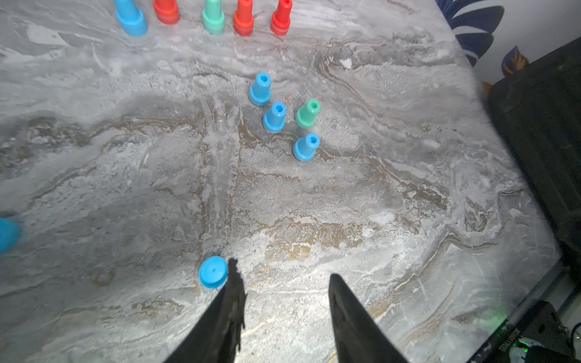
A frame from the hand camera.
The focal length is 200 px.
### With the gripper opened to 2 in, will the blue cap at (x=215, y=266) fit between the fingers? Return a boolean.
True

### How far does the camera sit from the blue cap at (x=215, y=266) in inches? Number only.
7.4

